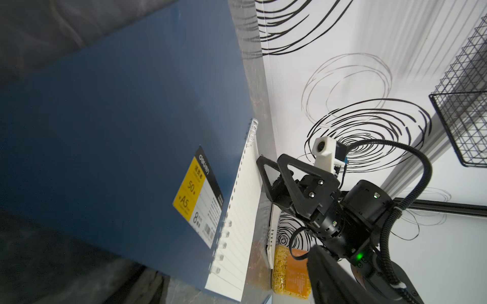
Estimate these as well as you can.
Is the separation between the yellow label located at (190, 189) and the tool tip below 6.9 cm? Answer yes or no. yes
